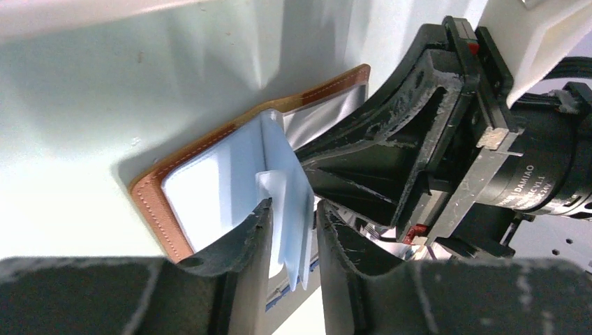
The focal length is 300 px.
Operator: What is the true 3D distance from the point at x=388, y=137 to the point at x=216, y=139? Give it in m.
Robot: 0.083 m
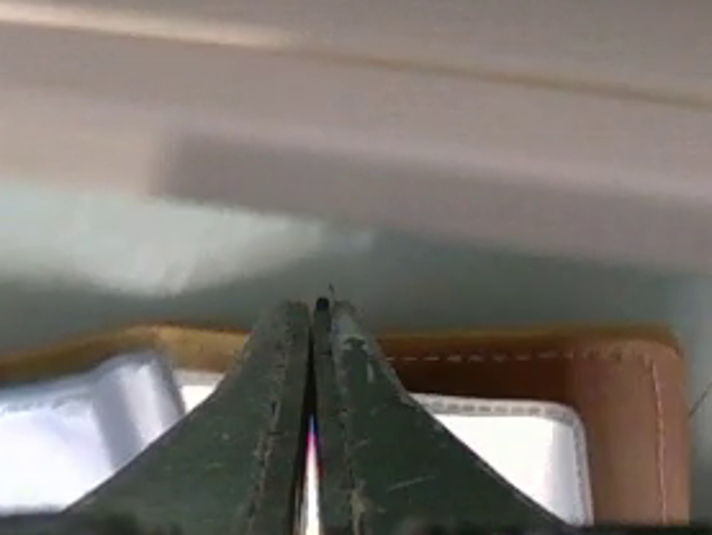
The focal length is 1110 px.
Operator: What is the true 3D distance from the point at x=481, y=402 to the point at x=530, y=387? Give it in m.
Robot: 0.007 m
